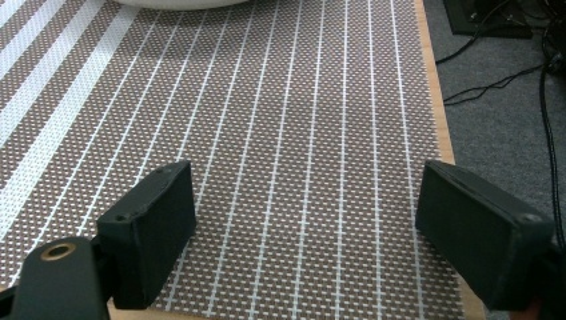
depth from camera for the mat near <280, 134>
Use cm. 12.0 cm.
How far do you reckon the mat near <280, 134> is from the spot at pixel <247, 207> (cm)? The distance is about 3.4 cm.
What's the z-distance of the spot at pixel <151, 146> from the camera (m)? Maybe 0.117 m.
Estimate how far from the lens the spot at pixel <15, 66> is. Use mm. Estimated at 140 mm.
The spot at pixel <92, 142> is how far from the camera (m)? About 0.118 m.
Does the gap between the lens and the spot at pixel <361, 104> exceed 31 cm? nope
